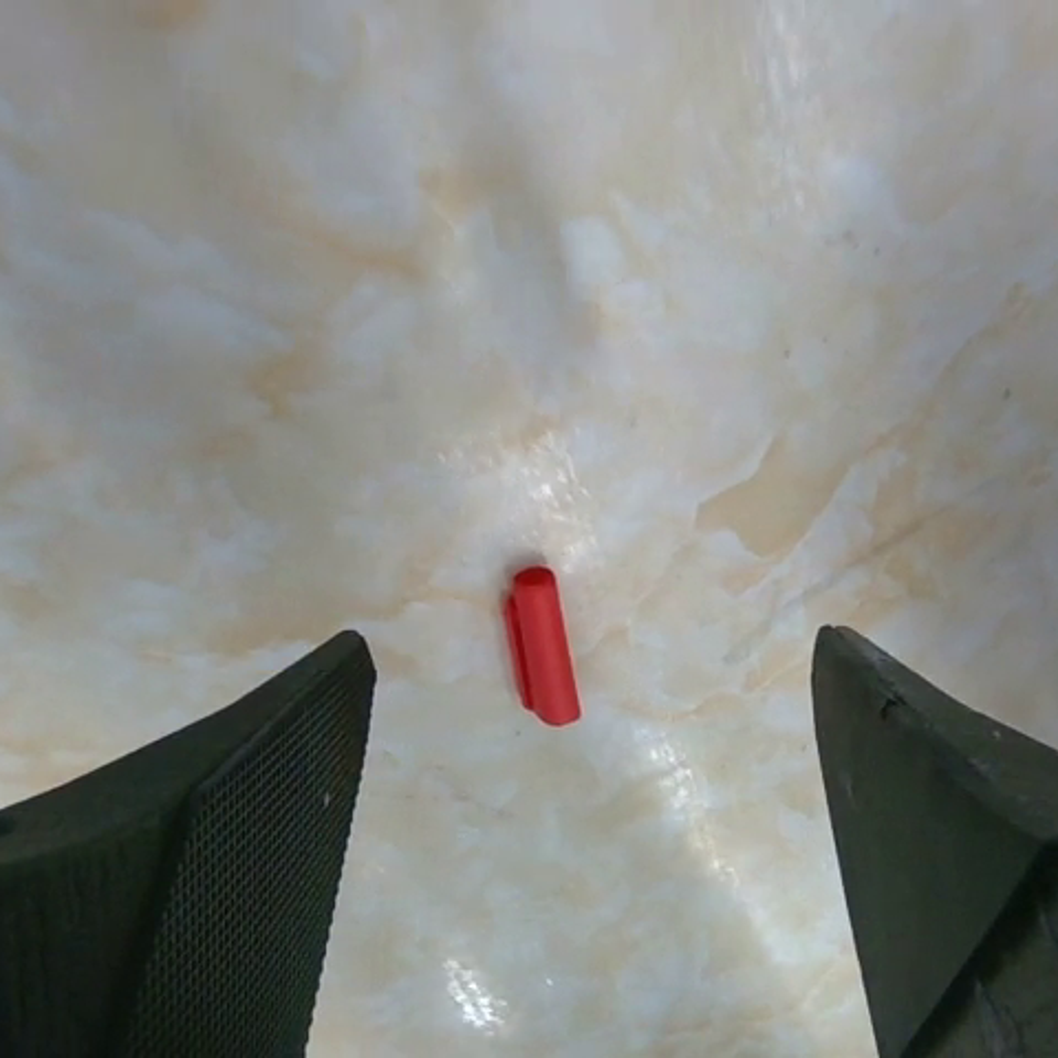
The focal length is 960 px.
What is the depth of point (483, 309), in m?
0.21
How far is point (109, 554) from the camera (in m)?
0.21
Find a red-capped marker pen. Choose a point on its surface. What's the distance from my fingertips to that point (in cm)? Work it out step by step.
Where the fingertips would meet: at (593, 653), depth: about 14.9 cm
Red-capped marker pen: at (534, 611), depth: about 23.1 cm
Ahead = object depth - fingertip depth = 23.1 - 14.9 = 8.2 cm
Right of the fingertips: about -1.4 cm
Down from the fingertips: about 0.1 cm
Straight-line distance = sqrt(ahead^2 + right^2 + down^2) = sqrt(8.2^2 + (-1.4)^2 + 0.1^2) = 8.3 cm
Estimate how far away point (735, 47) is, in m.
0.20
